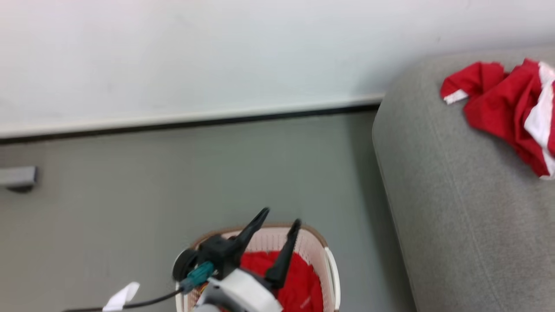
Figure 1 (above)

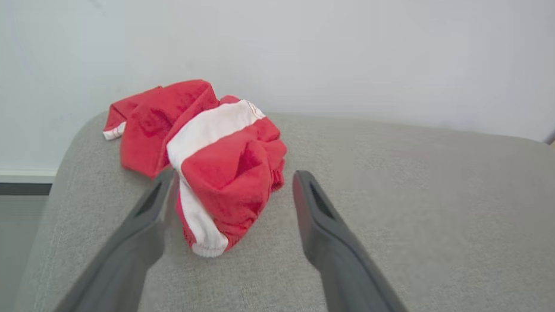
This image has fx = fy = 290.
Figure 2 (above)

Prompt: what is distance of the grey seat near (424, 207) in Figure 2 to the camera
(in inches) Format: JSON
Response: {"result_in": 12.5}

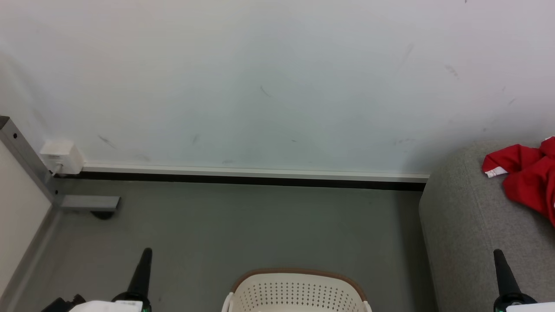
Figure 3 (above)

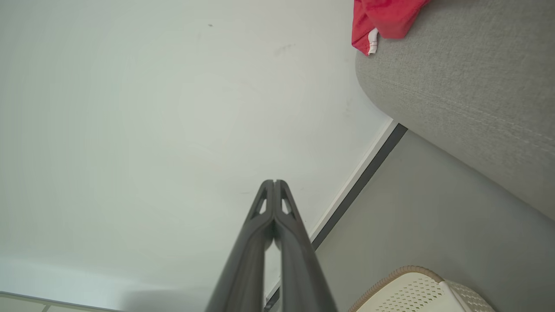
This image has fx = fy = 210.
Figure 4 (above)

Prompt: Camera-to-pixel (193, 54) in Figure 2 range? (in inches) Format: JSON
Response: {"result_in": 19.0}

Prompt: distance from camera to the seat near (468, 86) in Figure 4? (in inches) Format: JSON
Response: {"result_in": 6.7}

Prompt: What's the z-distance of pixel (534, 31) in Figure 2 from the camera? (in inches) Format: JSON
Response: {"result_in": 26.8}

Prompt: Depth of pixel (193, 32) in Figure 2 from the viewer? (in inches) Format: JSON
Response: {"result_in": 18.1}

